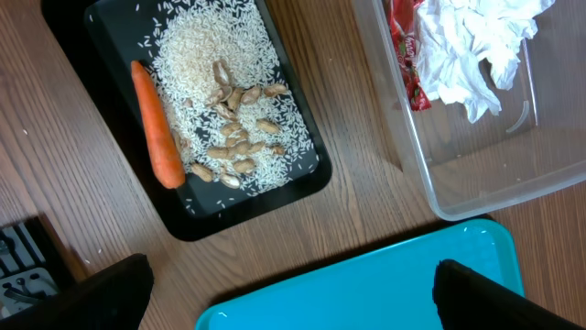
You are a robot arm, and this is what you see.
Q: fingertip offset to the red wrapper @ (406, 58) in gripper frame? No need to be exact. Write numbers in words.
right: ten centimetres, then up: four centimetres, then forward: twenty-two centimetres
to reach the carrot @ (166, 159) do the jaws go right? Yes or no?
no
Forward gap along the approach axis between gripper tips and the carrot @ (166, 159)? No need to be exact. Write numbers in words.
twenty-one centimetres
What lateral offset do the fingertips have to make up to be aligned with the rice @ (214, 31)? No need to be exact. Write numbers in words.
left: eight centimetres
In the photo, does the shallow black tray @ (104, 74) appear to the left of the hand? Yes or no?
yes
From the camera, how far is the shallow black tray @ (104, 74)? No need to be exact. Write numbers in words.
thirty centimetres
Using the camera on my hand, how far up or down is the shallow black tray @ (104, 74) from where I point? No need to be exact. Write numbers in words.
up: two centimetres
